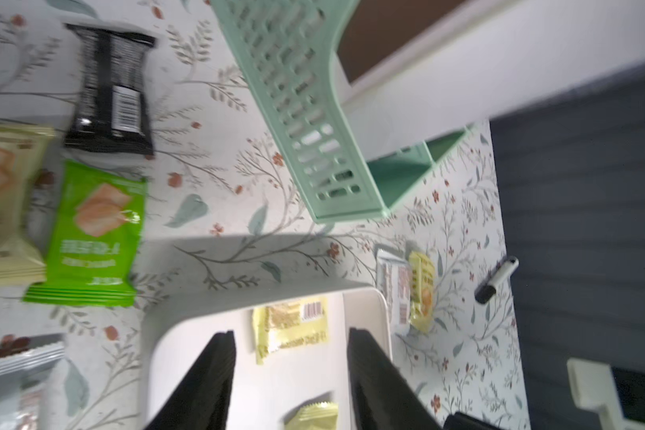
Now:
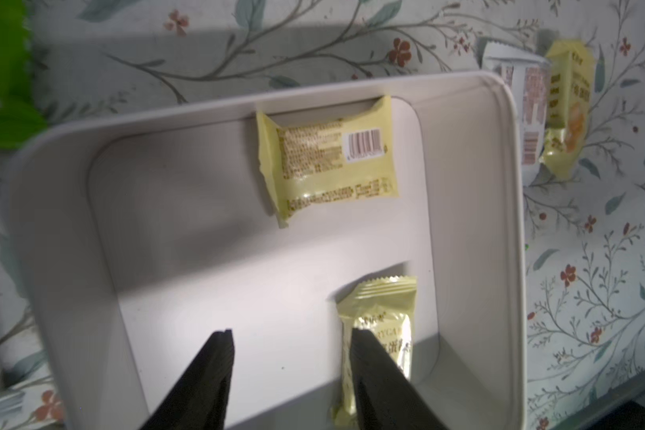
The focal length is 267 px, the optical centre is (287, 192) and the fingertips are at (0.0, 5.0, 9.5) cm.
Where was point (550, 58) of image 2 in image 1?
[410, 260]
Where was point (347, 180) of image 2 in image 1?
[301, 333]
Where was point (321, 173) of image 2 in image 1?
[287, 329]
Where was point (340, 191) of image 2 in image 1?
[297, 340]
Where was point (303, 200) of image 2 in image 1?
[274, 346]
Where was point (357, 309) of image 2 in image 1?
[299, 429]
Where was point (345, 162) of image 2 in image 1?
[301, 321]
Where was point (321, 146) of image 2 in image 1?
[289, 312]
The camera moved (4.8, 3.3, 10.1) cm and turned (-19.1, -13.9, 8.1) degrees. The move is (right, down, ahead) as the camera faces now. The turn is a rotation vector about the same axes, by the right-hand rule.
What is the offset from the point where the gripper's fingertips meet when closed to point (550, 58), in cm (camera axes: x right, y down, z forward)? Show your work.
Same point in image 1: (410, 260)
Lens distortion: small, but non-square pixels can throw off triangulation
Depth ~ 18.5 cm
Right of the camera ~ 18.3 cm
Down from the camera ~ -8.8 cm
Offset = (right, down, depth) - fingertips = (18.3, -8.8, 18.5) - (0.0, 5.0, 9.5) = (18.3, -13.8, 9.0) cm
Between the fingers? no
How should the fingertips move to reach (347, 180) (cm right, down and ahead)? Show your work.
Same point in image 1: (301, 333)
Lens distortion: small, but non-square pixels can throw off triangulation
Depth ~ 13.7 cm
Right of the camera = (x - centre x) * depth / focal length = (347 - 287) * 13.7 / 267 = 3.1 cm
Down from the camera = (y - centre y) * depth / focal length = (180 - 192) * 13.7 / 267 = -0.6 cm
Offset = (right, down, depth) - fingertips = (3.1, -0.6, 13.7) - (0.0, 5.0, 9.5) = (3.1, -5.6, 4.2) cm
Between the fingers? no
